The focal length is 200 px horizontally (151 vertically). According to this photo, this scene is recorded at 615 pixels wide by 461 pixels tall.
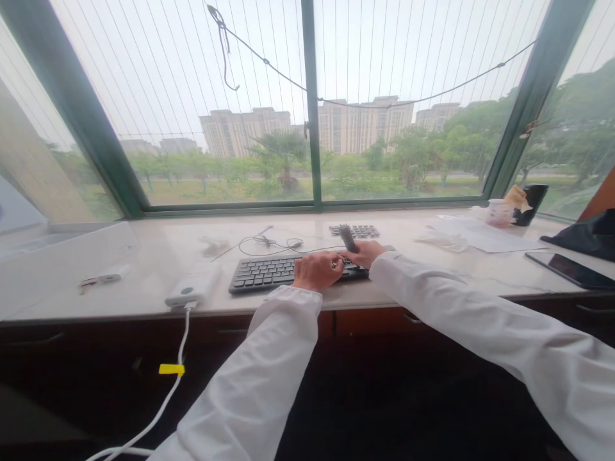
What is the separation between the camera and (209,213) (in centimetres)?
118.2

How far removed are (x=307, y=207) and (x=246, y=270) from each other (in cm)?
68.5

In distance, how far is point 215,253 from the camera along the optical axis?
63.1 centimetres

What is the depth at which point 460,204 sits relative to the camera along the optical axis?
104.9 cm

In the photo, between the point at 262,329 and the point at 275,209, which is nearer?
the point at 262,329

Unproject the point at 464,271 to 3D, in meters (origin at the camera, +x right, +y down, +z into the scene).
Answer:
(0.368, 0.126, 0.436)

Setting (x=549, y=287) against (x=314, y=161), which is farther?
(x=314, y=161)

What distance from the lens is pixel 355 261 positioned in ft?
1.314

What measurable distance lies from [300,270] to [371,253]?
0.152 m

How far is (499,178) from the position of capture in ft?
3.095

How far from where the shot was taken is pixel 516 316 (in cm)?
20.5

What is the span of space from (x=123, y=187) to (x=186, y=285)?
0.957 meters

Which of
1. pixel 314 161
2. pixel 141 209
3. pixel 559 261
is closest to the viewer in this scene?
pixel 559 261

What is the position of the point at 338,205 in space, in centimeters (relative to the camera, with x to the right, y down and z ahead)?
(17.3, -18.3, 107.0)

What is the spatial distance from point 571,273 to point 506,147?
2.870ft

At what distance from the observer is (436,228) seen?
0.721m

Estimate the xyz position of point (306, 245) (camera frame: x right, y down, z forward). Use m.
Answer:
(0.000, 0.065, 0.666)

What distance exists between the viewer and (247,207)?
1.188m

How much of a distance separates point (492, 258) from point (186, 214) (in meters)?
1.350

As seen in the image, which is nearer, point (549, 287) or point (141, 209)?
point (549, 287)

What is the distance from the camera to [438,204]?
1085 millimetres

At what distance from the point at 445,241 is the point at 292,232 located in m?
0.539

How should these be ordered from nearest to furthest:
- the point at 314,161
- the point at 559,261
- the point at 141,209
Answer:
1. the point at 559,261
2. the point at 314,161
3. the point at 141,209
